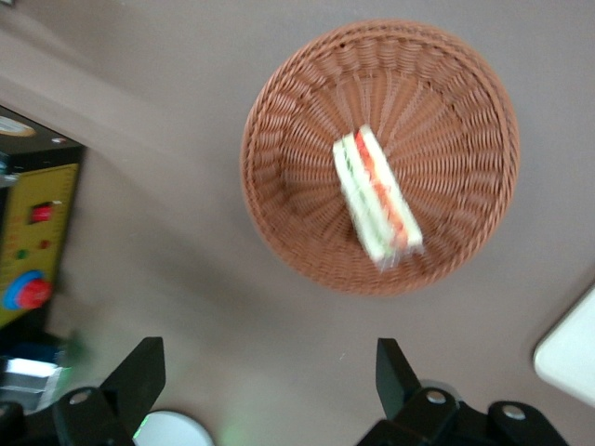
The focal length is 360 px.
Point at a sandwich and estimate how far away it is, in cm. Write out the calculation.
Location: (376, 209)
Edge pixels: (349, 210), (398, 186)
Size in pixels = √((398 − 349)² + (210 − 186)²) = 55 px
Real size ≈ 5.4 cm
Depth = focal length × real size / size in pixels = 360 × 5.4 / 55 = 35.3 cm
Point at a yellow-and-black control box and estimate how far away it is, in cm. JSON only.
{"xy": [33, 233], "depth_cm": 44.8}
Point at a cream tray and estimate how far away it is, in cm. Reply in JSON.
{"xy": [572, 357], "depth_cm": 47.0}
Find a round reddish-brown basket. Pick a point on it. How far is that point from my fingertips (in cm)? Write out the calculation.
Where the fingertips would meet: pixel (273, 343), depth ≈ 16.3 cm
Round reddish-brown basket: pixel (280, 122), depth ≈ 41.6 cm
Ahead = object depth − fingertip depth = 41.6 − 16.3 = 25.3 cm
Right of the fingertips ≈ -1.1 cm
Down from the fingertips ≈ -17.5 cm
Total distance = √(ahead² + right² + down²) = √(25.3² + (-1.1)² + (-17.5)²) = 30.8 cm
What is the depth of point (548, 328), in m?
0.469
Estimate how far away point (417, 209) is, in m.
0.434
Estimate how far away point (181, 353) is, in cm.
56.3
